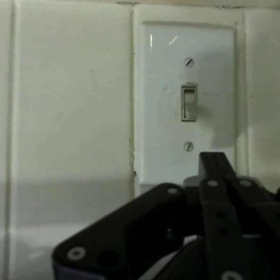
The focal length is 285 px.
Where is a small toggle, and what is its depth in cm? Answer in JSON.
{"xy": [191, 110], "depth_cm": 20.1}
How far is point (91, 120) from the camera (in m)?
0.198
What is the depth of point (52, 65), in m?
0.199
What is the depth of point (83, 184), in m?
0.195
